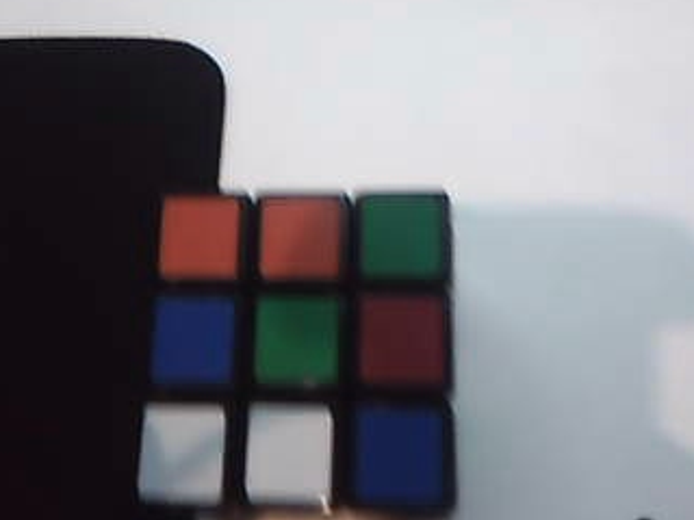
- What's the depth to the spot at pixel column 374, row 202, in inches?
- 7.4 inches
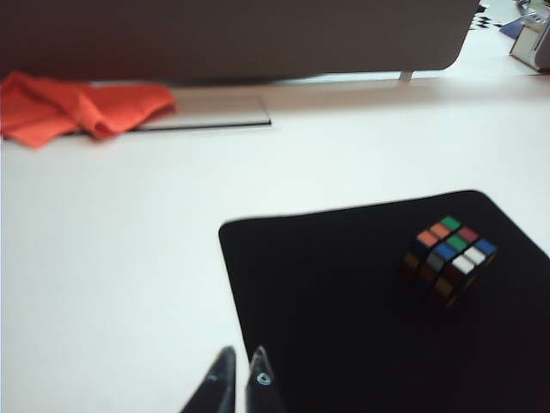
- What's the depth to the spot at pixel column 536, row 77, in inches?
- 34.7 inches
